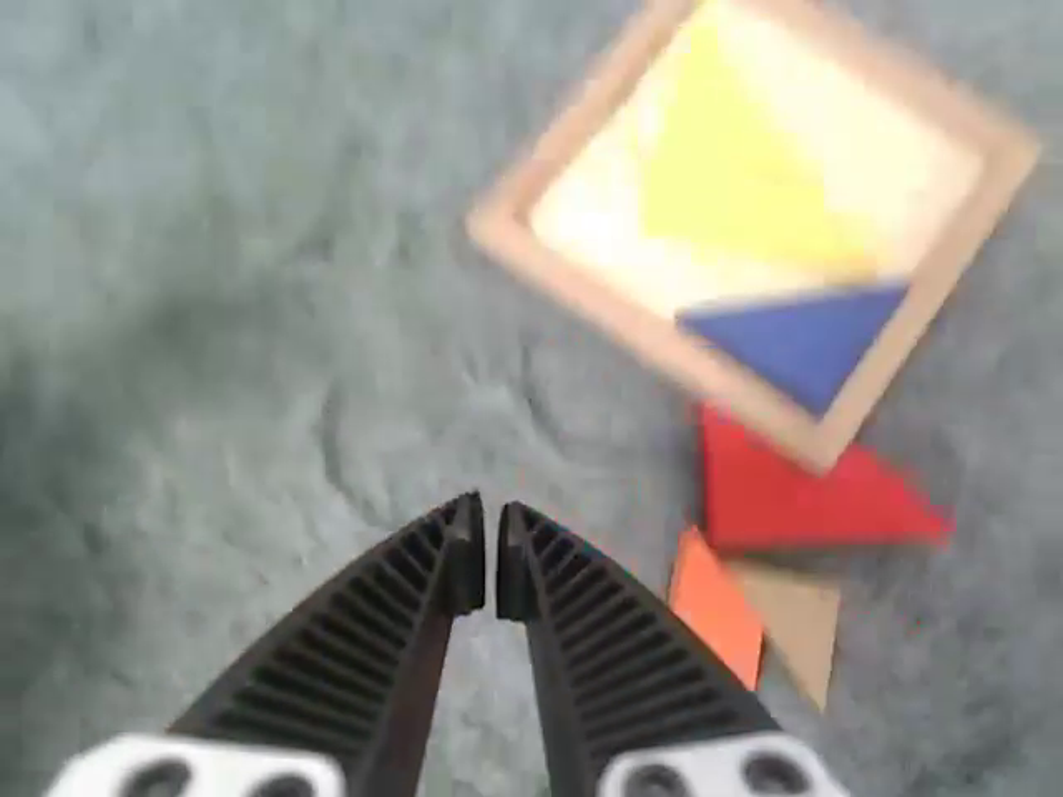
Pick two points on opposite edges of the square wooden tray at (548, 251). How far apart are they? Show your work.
Real size: about 12.8 cm
Edge pixels: (588, 77), (936, 313)
Size in the image = sqrt((936 - 588)^2 + (313 - 77)^2) = 420 px
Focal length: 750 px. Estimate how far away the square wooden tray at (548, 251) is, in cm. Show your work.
Distance = focal length * real size / size in the image = 750 * 12.8 / 420 = 22.9 cm
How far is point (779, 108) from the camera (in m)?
0.234
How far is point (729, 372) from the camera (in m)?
0.222
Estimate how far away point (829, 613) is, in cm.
21.3
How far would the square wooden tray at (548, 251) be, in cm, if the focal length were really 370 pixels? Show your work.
Distance = focal length * real size / size in the image = 370 * 12.8 / 420 = 11.3 cm
